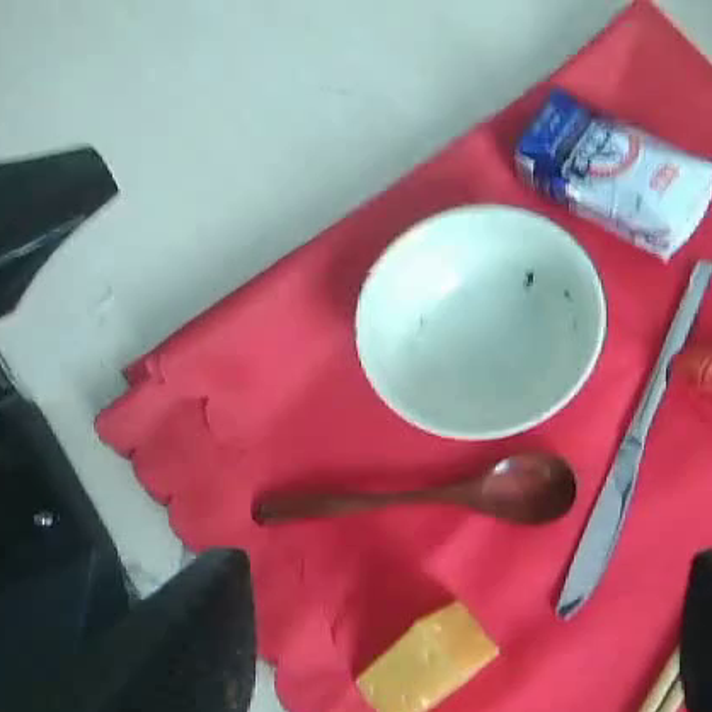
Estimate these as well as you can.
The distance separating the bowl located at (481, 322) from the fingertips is 36.5 cm.
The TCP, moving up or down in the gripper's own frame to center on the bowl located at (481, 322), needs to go 6.5 cm down.
